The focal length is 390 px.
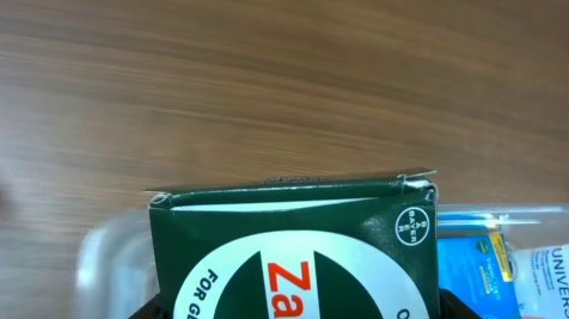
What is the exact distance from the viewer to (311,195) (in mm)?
73

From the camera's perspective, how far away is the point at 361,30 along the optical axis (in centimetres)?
35.7

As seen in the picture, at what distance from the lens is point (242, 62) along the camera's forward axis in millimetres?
321

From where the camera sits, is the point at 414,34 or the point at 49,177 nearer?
the point at 49,177

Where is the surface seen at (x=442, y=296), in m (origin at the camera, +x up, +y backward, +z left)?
(-0.030, -0.081, -0.034)

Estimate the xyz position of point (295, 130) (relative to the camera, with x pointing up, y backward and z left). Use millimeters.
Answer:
(23, -309, -9)

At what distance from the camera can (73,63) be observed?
29.3 centimetres

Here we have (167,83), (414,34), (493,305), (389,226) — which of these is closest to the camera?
(389,226)

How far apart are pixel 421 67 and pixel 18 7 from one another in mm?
329

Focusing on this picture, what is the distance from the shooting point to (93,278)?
0.813 feet

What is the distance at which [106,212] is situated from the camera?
263 millimetres

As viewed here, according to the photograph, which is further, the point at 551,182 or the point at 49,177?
the point at 551,182

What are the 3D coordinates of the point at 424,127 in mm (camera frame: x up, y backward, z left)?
(28, -335, -124)

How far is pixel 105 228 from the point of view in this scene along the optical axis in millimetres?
259

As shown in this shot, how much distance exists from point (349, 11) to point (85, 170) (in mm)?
260

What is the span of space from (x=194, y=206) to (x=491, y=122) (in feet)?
1.15

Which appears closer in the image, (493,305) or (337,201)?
(337,201)

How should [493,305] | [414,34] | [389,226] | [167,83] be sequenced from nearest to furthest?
[389,226] < [493,305] < [167,83] < [414,34]

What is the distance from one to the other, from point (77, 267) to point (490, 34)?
1.378ft

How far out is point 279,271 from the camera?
74 millimetres

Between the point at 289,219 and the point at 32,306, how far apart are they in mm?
236

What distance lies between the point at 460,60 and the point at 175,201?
1.201 feet

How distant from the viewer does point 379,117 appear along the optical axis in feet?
1.08
